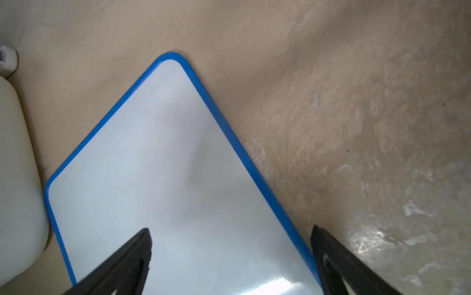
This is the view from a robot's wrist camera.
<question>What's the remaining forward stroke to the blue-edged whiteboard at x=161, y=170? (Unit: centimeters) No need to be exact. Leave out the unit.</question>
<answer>6</answer>
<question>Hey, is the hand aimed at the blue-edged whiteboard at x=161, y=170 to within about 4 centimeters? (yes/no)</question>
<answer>No.</answer>
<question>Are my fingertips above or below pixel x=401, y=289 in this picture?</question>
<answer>Above.</answer>
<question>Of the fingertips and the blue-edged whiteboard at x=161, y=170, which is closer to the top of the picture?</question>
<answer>The blue-edged whiteboard at x=161, y=170.</answer>
